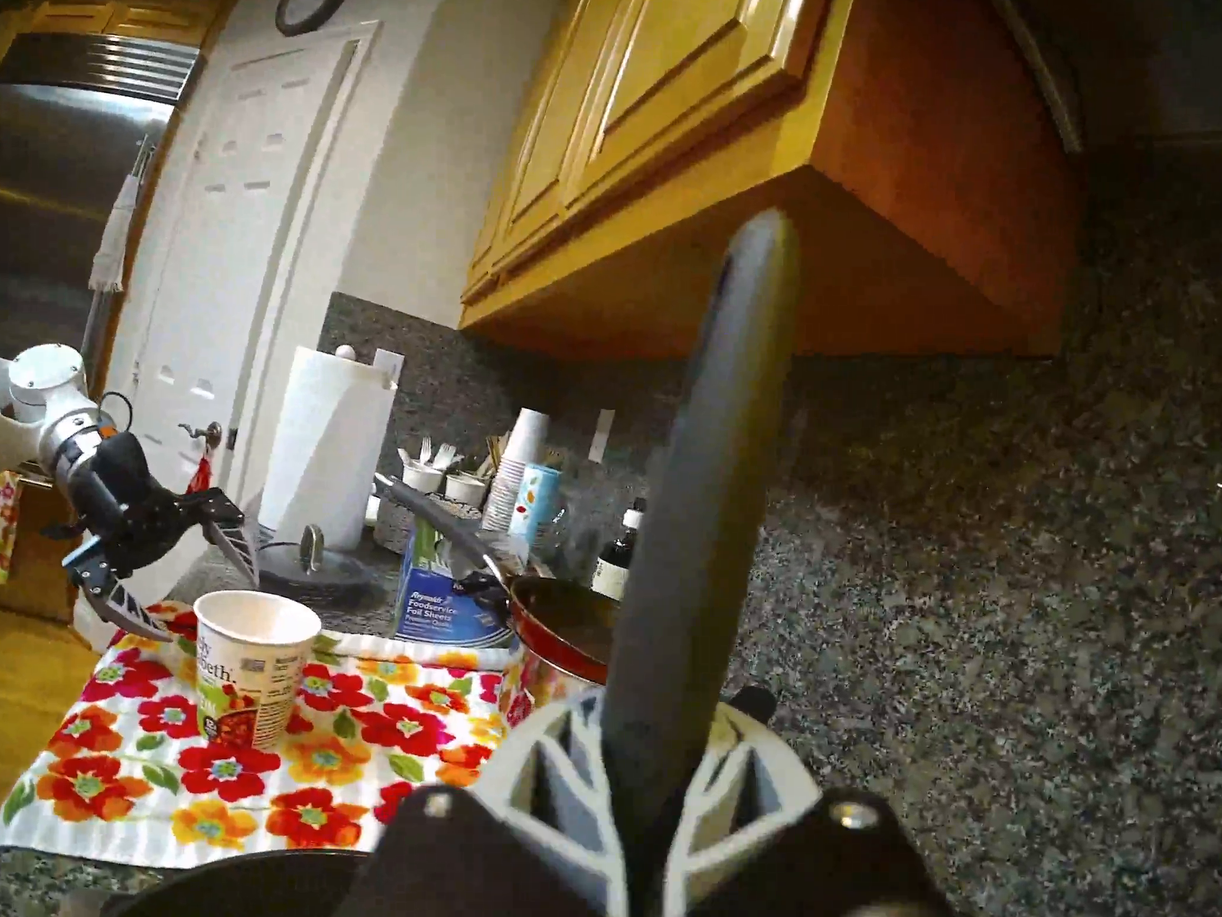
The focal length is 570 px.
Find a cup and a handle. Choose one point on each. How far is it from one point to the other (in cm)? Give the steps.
Cup: at (251, 620), depth ≈ 41.6 cm
Handle: at (687, 584), depth ≈ 8.3 cm
Offset across the image ≈ 31.4 cm
Depth offset = 41.6 − 8.3 = 33.3 cm
Straight-line distance = √(offset across the image² + depth offset²) = √(31.4² + 33.3²) = 45.8 cm
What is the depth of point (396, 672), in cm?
55.9
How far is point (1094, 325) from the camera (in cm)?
39.1
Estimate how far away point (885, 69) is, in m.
0.296
